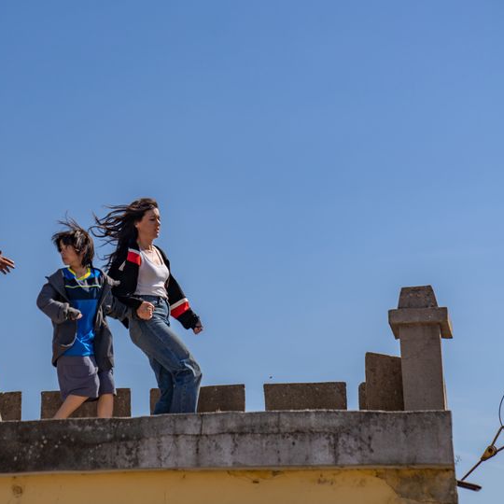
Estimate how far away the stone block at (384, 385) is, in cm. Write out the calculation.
Opposite edges: (381, 353), (381, 410)
True size ≈ 37.1 cm
Apparent size = 410 − 353 = 57 px
Focal length ≈ 1130 px
Distance from the camera = focal length × true size / apparent size = 1130 × 37.1 / 57 = 735.5 cm
